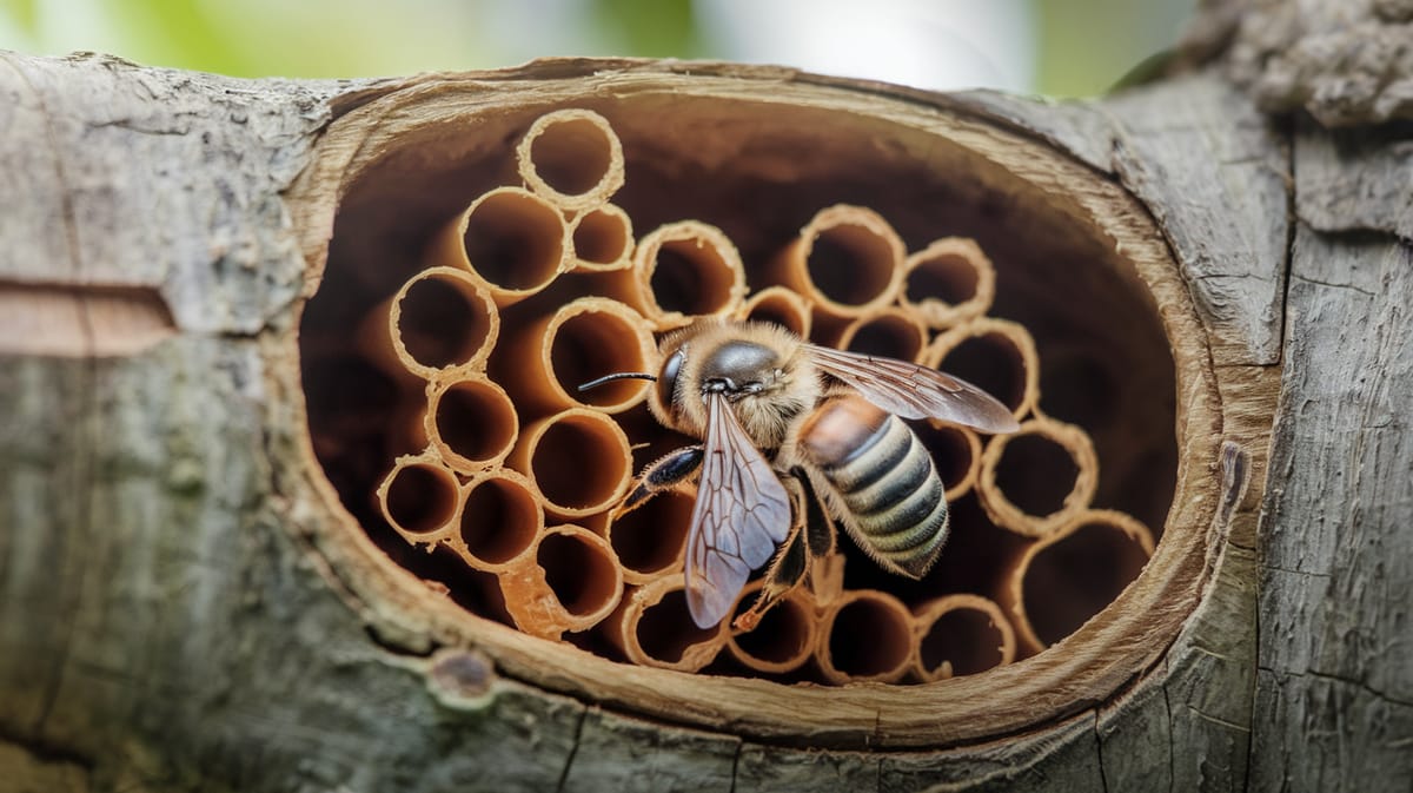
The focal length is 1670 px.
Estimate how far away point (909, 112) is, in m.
0.072
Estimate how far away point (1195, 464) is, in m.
0.067
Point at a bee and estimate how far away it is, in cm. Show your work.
Pixel: (796, 457)
Endpoints: (579, 389), (1012, 431)
Apparent size = sqrt((1012 - 579)**2 + (431 - 389)**2) = 435 px
Physical size ~ 1.9 cm
Distance from the camera = focal length * physical size / apparent size = 1670 * 1.9 / 435 = 7.3 cm
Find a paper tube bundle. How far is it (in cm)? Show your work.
Pixel: (578, 448)
Endpoints: (369, 318), (1138, 567)
Apparent size = sqrt((1138 - 369)**2 + (567 - 318)**2) = 808 px
Physical size ~ 3.7 cm
Distance from the camera = focal length * physical size / apparent size = 1670 * 3.7 / 808 = 7.6 cm
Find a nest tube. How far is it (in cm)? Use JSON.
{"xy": [577, 358], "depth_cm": 7.9}
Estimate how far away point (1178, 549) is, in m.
0.067
